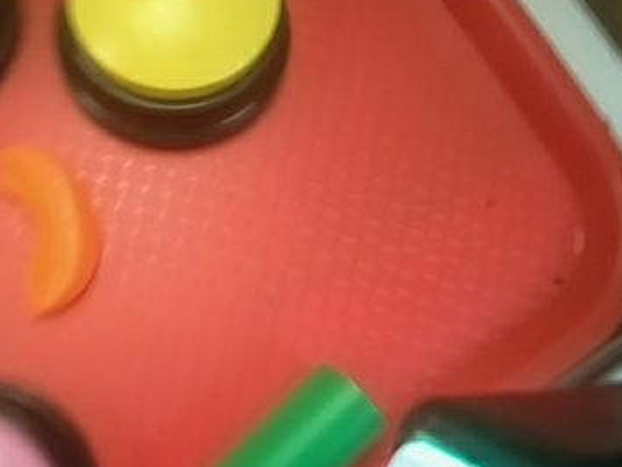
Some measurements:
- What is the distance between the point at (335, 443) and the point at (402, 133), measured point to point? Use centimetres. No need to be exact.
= 12
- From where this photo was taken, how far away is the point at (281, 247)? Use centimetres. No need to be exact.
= 22
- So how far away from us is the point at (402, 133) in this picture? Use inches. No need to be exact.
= 9
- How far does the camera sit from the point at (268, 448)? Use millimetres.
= 185
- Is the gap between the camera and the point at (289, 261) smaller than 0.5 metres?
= Yes
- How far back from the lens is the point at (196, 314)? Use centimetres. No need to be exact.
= 20
